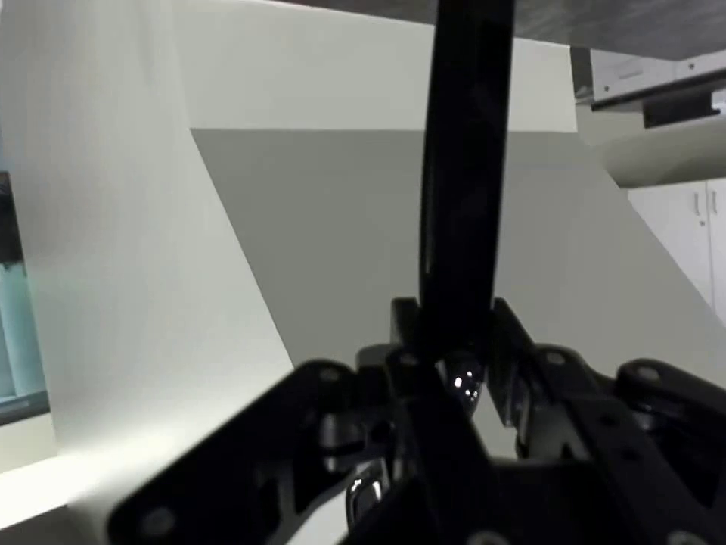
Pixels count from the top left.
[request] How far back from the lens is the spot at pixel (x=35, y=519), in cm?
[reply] 189.4 cm
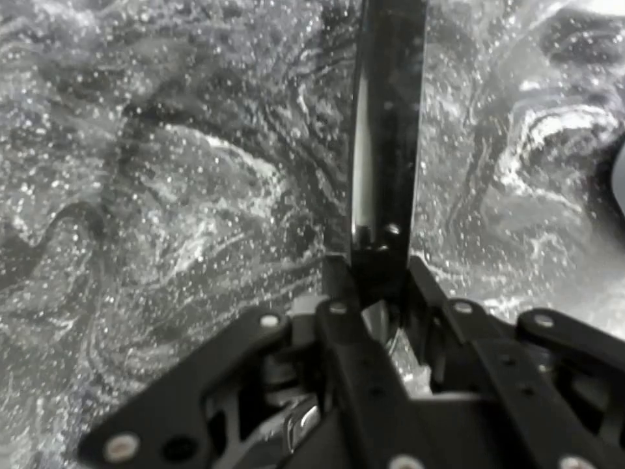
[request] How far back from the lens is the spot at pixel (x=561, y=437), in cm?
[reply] 7.7 cm
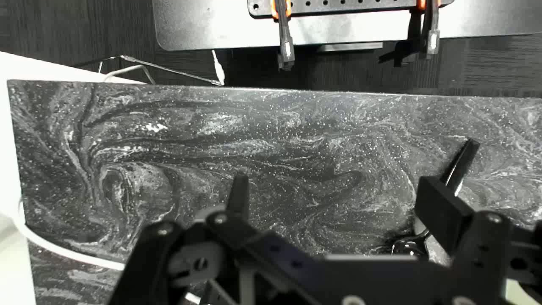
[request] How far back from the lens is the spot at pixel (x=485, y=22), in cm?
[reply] 45.7 cm
